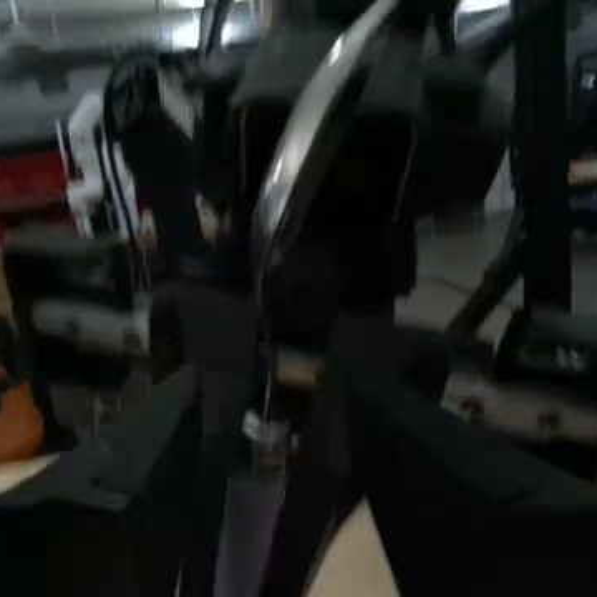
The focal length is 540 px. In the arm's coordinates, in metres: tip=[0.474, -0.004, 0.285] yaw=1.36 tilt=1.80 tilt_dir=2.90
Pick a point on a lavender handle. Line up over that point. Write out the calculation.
Lavender handle: at (249, 506)
Going straight down, the gripper lands at: (300, 507)
Gap right in the picture ≈ -0.011 m
Gap up in the picture ≈ 0.003 m
Picture right, in the arm's axes = (cos(yaw), sin(yaw)) = (cos(1.36), sin(1.36)) = (0.209, 0.978)
Picture up, in the arm's axes = (-sin(yaw), cos(yaw)) = (-0.978, 0.209)
Move = gap right * picture right + gap up * picture up = -0.011 * (0.209, 0.978) + 0.003 * (-0.978, 0.209) = (-0.005, -0.010) m
New position = tip + move = (0.474, -0.004) + (-0.005, -0.010) = (0.469, -0.014) m
Distance to move = sqrt((-0.005)^2 + (-0.010)^2) = 0.011 m
Lined up to begin with (within 0.02 m)? 0.011 < 0.02, so yes
